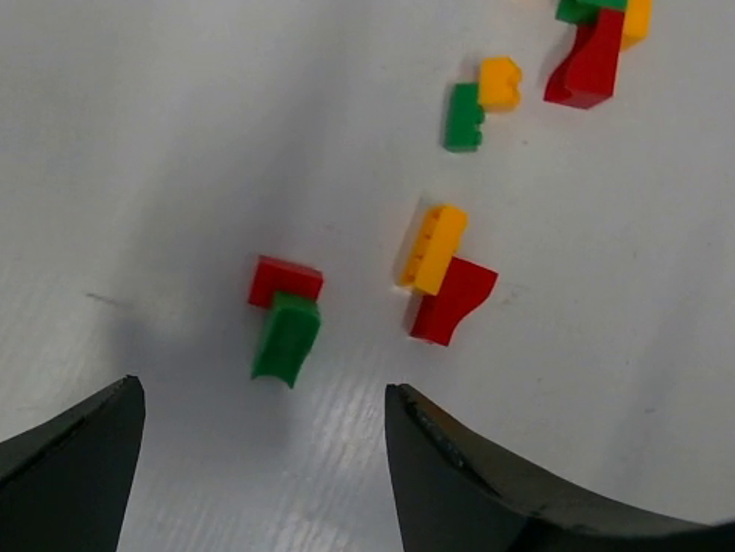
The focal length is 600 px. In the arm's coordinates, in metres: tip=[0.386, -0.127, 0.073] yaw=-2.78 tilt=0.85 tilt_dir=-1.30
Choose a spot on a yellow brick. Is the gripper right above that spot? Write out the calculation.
Yellow brick: pixel (444, 223)
Where the gripper would land: (252, 369)
Offset right in the picture ≈ 0.068 m
Offset up in the picture ≈ 0.053 m
Picture right, in the arm's axes = (cos(yaw), sin(yaw)) = (cos(-2.78), sin(-2.78)) = (-0.935, -0.354)
Picture up, in the arm's axes = (-sin(yaw), cos(yaw)) = (0.354, -0.935)
Move = offset right × picture right + offset up × picture up = 0.068 × (-0.935, -0.354) + 0.053 × (0.354, -0.935) = (-0.045, -0.074) m
Goal = tip + move = (0.386, -0.127) + (-0.045, -0.074) = (0.341, -0.201) m
Length of the move = √((-0.045)² + (-0.074)²) = 0.087 m
Lined up (within 0.02 m)? 0.087 ≥ 0.02, so no
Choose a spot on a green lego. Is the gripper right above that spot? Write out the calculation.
Green lego: pixel (293, 325)
Where the gripper would land: (252, 369)
Offset right in the picture ≈ 0.014 m
Offset up in the picture ≈ 0.016 m
Picture right, in the arm's axes = (cos(yaw), sin(yaw)) = (cos(-2.78), sin(-2.78)) = (-0.935, -0.354)
Picture up, in the arm's axes = (-sin(yaw), cos(yaw)) = (0.354, -0.935)
Move = offset right × picture right + offset up × picture up = 0.014 × (-0.935, -0.354) + 0.016 × (0.354, -0.935) = (-0.007, -0.020) m
Goal = tip + move = (0.386, -0.127) + (-0.007, -0.020) = (0.379, -0.147) m
Length of the move = √((-0.007)² + (-0.020)²) = 0.021 m
Lined up (within 0.02 m)? 0.021 ≥ 0.02, so no
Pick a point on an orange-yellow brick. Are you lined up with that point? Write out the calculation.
Orange-yellow brick: pixel (640, 2)
Where the gripper would land: (252, 369)
Offset right in the picture ≈ 0.143 m
Offset up in the picture ≈ 0.137 m
Picture right, in the arm's axes = (cos(yaw), sin(yaw)) = (cos(-2.78), sin(-2.78)) = (-0.935, -0.354)
Picture up, in the arm's axes = (-sin(yaw), cos(yaw)) = (0.354, -0.935)
Move = offset right × picture right + offset up × picture up = 0.143 × (-0.935, -0.354) + 0.137 × (0.354, -0.935) = (-0.085, -0.179) m
Goal = tip + move = (0.386, -0.127) + (-0.085, -0.179) = (0.301, -0.306) m
Length of the move = √((-0.085)² + (-0.179)²) = 0.198 m
Lined up (within 0.02 m)? 0.198 ≥ 0.02, so no
